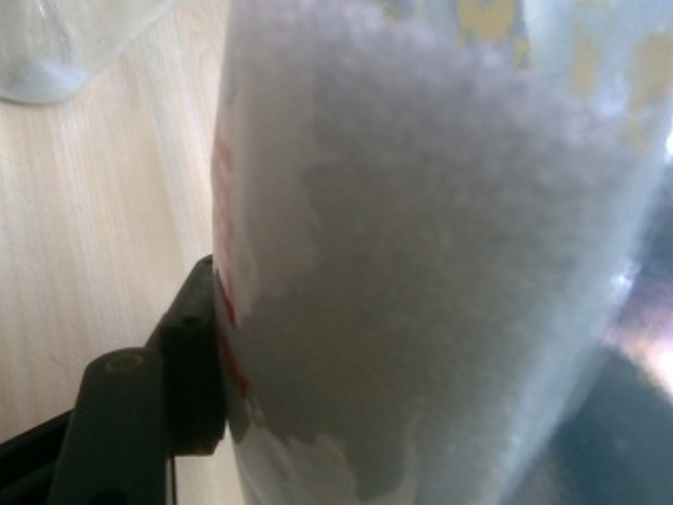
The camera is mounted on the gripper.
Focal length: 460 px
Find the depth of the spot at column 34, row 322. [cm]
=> 13.2 cm.
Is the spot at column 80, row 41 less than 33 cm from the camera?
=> Yep.
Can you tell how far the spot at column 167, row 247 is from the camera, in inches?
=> 7.6 in.
